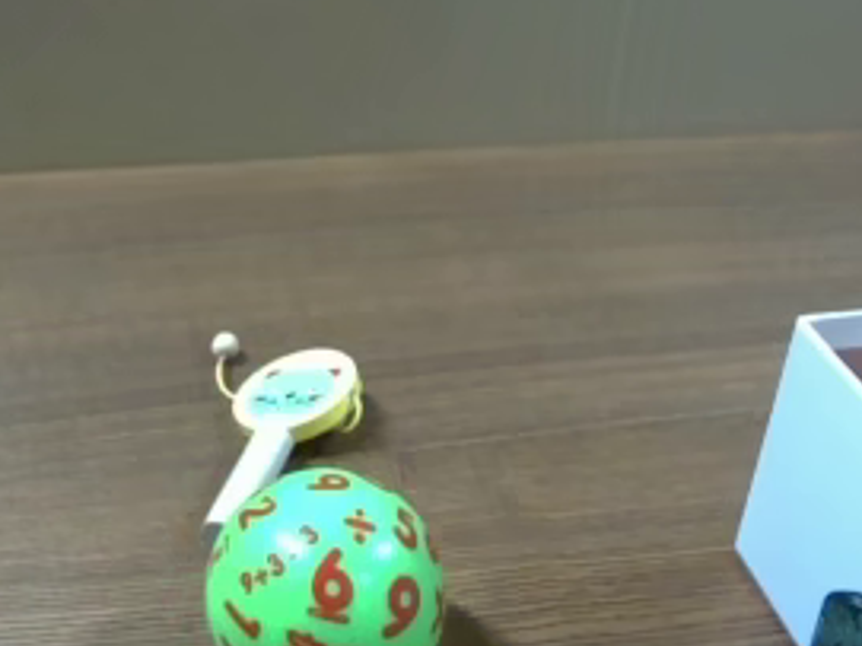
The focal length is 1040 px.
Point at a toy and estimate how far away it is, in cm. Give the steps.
Pixel: (326, 561)
Edges: (208, 593), (443, 593)
Apparent size = 443 - 208 = 235 px
Physical size ≈ 6.2 cm
Depth = focal length × physical size / apparent size = 1040 × 6.2 / 235 = 27.4 cm
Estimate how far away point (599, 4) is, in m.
0.610
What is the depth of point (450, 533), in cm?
35.2
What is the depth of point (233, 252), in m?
0.529
